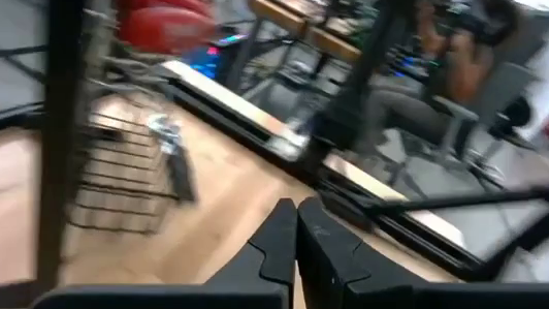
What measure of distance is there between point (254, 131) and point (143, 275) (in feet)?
1.255

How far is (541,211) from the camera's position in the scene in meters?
0.522

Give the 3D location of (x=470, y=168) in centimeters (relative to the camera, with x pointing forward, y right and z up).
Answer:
(345.3, 200.1, -14.9)

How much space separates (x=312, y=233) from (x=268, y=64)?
284.2cm

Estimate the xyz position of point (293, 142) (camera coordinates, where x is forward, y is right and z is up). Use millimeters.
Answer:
(697, 39, 25)

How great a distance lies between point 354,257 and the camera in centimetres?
6.7

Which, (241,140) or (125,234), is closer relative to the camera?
(125,234)

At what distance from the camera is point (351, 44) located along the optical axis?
1.799 metres

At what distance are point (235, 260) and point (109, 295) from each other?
33mm

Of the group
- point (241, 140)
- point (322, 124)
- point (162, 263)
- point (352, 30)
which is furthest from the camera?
point (352, 30)

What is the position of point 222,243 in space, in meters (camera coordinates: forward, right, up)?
(0.435, -0.069, -0.116)

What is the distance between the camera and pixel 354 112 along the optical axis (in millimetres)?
561

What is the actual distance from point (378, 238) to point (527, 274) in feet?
0.769

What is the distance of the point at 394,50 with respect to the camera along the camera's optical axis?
0.549 metres

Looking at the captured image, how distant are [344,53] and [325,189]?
1.309 metres

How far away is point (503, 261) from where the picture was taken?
1.846ft

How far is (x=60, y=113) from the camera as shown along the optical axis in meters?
0.164

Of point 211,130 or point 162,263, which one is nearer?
point 162,263

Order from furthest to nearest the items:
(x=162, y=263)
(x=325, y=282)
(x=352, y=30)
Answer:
1. (x=352, y=30)
2. (x=162, y=263)
3. (x=325, y=282)

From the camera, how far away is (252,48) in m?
2.006

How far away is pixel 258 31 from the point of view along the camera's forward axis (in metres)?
1.934

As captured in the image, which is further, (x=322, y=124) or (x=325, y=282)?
(x=322, y=124)
